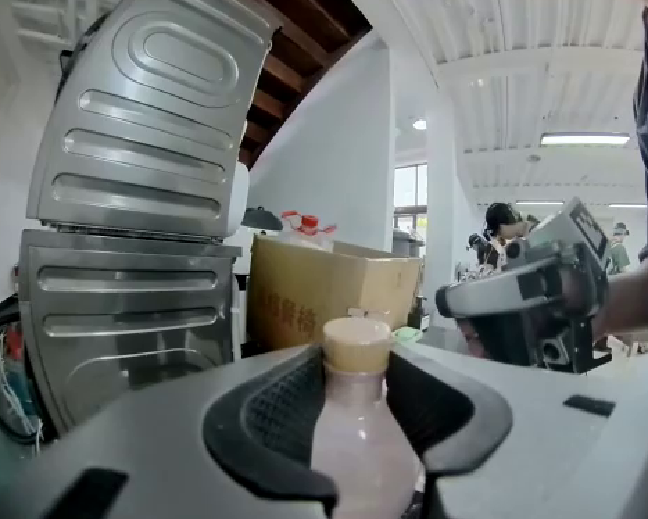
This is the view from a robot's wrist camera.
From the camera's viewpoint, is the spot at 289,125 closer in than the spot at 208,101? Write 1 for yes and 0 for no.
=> 0
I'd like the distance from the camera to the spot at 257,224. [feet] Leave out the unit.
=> 4.2
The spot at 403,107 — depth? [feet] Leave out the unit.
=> 6.4
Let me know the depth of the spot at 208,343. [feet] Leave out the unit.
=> 1.7
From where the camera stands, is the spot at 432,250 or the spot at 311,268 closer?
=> spot at 311,268
